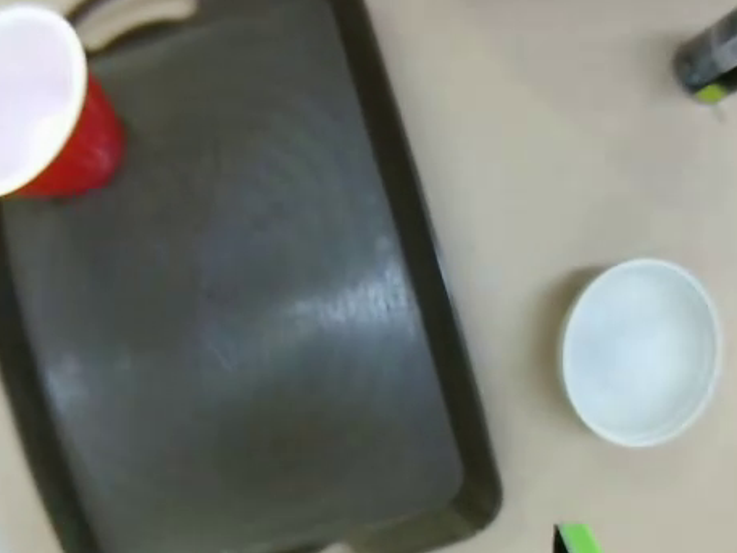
> delta depth the surface at (645, 176) vs the surface at (287, 353)?
~0.067m
> Estimate the real-world distance between the surface at (645, 176) and the surface at (287, 353).
~0.298m
> Which has more distance from the camera: the surface at (99, 39) or the surface at (591, 266)?
The surface at (591, 266)
> depth of the surface at (492, 329)
~0.384m
